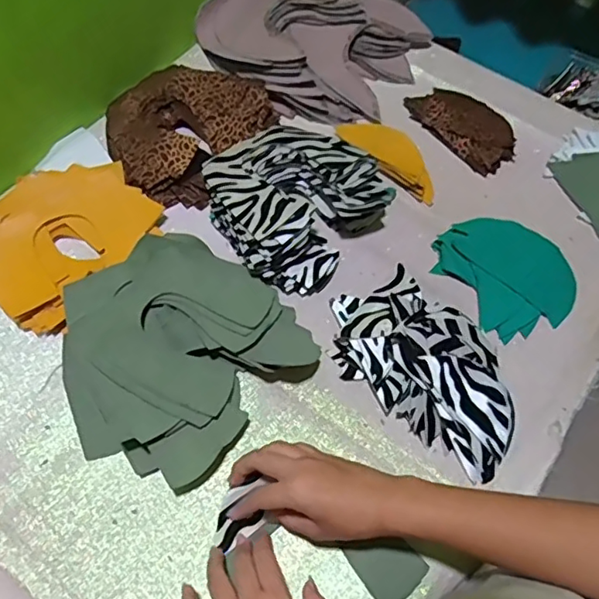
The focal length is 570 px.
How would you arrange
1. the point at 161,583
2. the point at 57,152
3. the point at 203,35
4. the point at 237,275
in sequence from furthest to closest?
the point at 203,35 > the point at 57,152 > the point at 237,275 > the point at 161,583

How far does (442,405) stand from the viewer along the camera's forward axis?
50.9cm

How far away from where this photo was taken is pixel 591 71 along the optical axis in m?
0.844

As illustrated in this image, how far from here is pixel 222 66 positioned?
28.24 inches

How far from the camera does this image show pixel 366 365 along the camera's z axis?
536 mm

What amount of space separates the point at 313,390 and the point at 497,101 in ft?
1.442

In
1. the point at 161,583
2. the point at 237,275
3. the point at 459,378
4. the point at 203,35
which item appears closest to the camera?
the point at 161,583

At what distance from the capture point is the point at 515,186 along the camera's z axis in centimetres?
66.9

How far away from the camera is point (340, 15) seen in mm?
715

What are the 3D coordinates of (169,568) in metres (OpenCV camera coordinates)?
(-0.107, 0.222, 0.458)

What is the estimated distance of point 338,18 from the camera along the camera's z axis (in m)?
0.717

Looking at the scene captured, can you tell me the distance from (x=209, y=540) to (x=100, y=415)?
14.5 centimetres

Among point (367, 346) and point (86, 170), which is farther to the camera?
point (86, 170)

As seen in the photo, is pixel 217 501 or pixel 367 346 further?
pixel 367 346

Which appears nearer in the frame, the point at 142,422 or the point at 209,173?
the point at 142,422

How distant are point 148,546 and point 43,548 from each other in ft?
0.284

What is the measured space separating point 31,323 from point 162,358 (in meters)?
0.147

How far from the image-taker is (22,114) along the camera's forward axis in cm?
60.6

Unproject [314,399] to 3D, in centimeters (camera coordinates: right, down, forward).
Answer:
(1.4, 9.5, 53.3)

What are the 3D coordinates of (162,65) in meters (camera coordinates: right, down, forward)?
(-0.175, -0.299, 0.729)

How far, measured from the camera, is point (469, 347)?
0.523 metres

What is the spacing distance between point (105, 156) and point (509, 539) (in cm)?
56.0

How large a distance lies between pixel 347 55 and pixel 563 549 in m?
0.592
